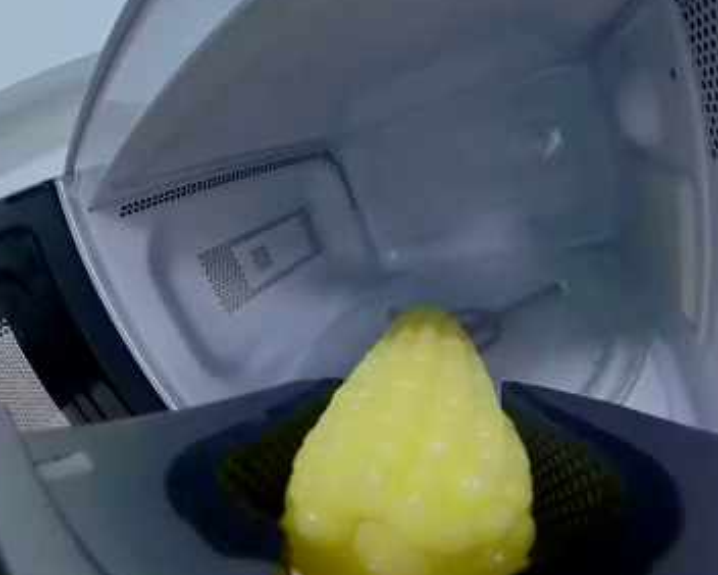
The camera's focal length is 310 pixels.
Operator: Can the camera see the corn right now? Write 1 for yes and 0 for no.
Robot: 1
